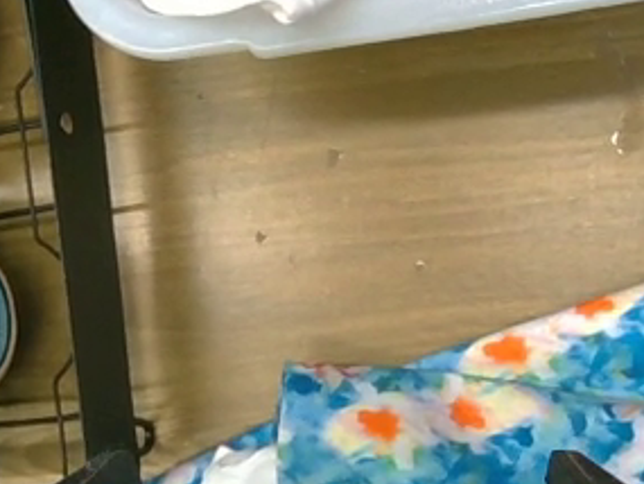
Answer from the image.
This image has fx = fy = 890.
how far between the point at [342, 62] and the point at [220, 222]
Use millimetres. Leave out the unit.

87

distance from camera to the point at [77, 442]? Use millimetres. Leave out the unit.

409

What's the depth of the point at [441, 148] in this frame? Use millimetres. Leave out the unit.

380

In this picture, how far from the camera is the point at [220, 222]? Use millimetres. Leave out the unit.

401

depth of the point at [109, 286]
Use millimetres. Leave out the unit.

376

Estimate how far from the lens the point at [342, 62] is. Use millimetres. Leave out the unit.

392

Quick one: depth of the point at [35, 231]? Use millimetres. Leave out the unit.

394

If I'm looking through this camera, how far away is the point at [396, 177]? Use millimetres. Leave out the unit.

384

